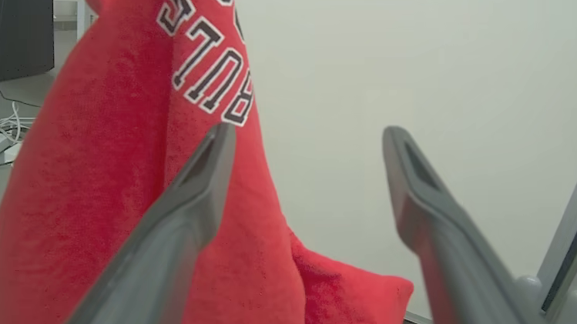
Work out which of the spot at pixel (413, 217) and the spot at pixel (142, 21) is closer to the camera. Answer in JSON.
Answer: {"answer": "spot at pixel (413, 217)"}
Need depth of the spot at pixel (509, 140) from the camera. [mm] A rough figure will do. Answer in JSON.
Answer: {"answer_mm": 584}
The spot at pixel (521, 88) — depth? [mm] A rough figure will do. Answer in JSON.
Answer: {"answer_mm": 550}
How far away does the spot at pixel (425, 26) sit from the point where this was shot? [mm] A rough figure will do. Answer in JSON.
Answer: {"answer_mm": 571}
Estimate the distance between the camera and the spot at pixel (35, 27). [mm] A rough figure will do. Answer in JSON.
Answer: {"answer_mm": 1729}
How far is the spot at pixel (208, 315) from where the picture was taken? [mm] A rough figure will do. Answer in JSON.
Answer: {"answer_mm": 137}
